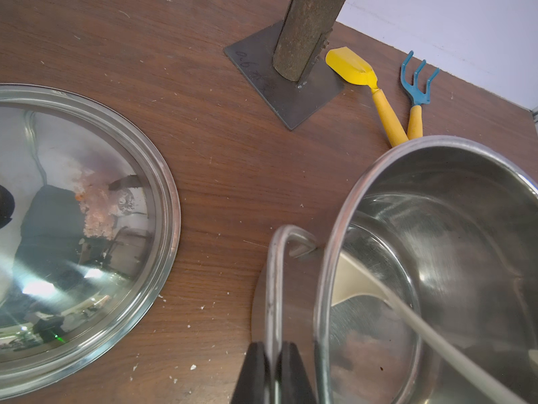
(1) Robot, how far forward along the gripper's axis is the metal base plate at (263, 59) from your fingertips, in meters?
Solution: 0.371 meters
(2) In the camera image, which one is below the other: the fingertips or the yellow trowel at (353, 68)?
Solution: the fingertips
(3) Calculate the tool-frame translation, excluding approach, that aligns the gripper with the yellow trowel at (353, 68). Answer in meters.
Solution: right: 0.145 meters; up: 0.120 meters
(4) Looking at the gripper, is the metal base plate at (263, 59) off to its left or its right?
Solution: left
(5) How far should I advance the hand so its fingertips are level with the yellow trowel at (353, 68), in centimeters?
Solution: 39.4 centimeters
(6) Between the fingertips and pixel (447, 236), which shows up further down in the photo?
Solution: the fingertips
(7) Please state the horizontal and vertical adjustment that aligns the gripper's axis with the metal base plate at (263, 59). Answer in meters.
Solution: left: 0.013 meters; up: 0.130 meters
